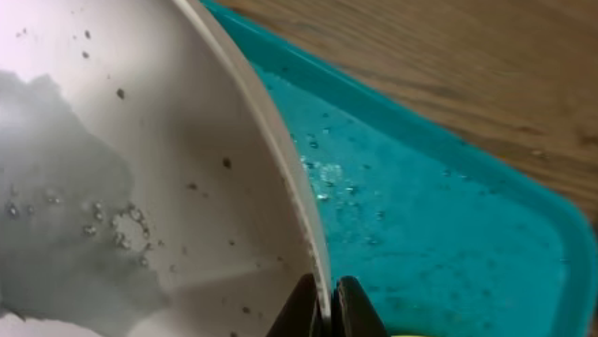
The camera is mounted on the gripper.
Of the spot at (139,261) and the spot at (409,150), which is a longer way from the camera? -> The spot at (409,150)
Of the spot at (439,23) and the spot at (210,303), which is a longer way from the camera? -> The spot at (439,23)
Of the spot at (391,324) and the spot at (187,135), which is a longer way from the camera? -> The spot at (391,324)
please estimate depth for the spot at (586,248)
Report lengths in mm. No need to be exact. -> 294 millimeters
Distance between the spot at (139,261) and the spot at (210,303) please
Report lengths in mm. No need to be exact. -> 23 millimeters
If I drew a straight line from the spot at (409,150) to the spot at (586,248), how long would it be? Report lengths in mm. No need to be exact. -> 148 millimeters
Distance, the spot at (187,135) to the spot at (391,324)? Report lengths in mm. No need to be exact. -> 197 millimeters
